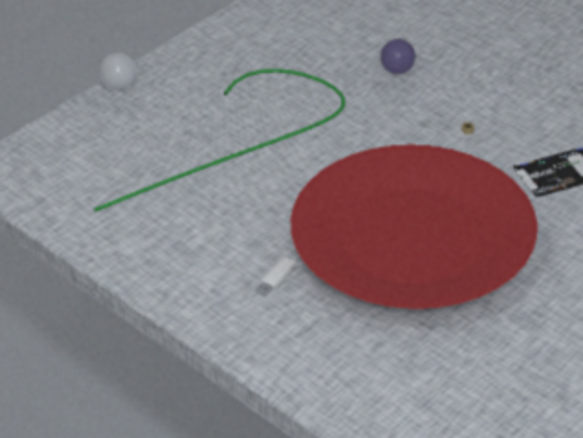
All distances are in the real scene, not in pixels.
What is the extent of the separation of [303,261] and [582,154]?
33.7 centimetres

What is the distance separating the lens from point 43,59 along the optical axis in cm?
293.2

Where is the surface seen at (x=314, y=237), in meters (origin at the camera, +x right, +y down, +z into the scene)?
(0.022, 0.018, 1.400)

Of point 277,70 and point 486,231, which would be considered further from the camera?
point 277,70

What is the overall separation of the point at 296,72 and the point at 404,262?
0.330m

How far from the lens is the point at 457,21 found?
1695mm

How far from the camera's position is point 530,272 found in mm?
1375

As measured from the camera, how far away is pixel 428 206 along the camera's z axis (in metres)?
1.444

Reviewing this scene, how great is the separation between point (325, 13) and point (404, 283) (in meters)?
0.469

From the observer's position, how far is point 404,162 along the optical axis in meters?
1.480

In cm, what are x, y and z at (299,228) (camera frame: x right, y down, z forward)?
(0.8, 0.9, 140.3)

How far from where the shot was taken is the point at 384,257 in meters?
1.390

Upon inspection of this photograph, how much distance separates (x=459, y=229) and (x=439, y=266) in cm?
5.6

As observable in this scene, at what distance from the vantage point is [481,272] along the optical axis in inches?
53.65

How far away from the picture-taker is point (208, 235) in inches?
56.21
